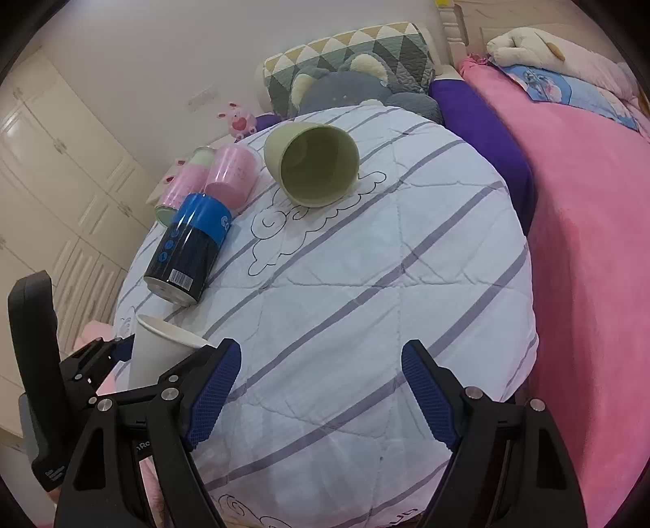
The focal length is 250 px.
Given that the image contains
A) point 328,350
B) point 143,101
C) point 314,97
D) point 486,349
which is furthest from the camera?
point 143,101

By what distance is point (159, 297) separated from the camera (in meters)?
0.273

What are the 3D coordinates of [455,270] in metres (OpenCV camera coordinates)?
(0.091, -0.005, 0.151)

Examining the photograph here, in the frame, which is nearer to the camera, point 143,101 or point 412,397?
point 412,397

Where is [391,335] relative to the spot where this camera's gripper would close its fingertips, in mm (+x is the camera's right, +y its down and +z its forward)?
(43, -1, 19)

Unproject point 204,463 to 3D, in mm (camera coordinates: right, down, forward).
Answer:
(-92, 149, 144)

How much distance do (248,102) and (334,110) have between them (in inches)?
41.25

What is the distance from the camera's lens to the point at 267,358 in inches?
6.84

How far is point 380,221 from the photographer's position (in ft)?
0.643

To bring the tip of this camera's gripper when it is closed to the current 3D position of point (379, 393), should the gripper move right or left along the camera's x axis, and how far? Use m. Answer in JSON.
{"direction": "right", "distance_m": 0.034}

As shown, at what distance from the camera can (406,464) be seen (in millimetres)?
105

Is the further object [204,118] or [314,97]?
[204,118]

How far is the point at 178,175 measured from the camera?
0.985ft

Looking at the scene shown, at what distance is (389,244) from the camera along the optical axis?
18.2 cm

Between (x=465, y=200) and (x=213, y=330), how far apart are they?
24.6cm

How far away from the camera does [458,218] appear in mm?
168

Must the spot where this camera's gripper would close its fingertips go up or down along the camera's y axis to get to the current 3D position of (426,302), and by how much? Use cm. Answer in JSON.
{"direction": "up", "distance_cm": 2.1}

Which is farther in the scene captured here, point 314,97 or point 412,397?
point 314,97

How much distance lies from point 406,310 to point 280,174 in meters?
0.144

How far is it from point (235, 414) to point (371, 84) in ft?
2.952

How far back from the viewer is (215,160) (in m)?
0.274

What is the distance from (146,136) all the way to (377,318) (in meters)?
1.992

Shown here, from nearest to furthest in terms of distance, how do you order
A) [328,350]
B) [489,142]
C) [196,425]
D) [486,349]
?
1. [196,425]
2. [486,349]
3. [328,350]
4. [489,142]

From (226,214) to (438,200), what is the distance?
8.43 inches

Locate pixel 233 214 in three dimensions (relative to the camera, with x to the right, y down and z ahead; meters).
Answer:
(-0.106, -0.078, 0.289)

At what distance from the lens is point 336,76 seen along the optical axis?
2.090ft

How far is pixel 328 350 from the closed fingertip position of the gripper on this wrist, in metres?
0.032
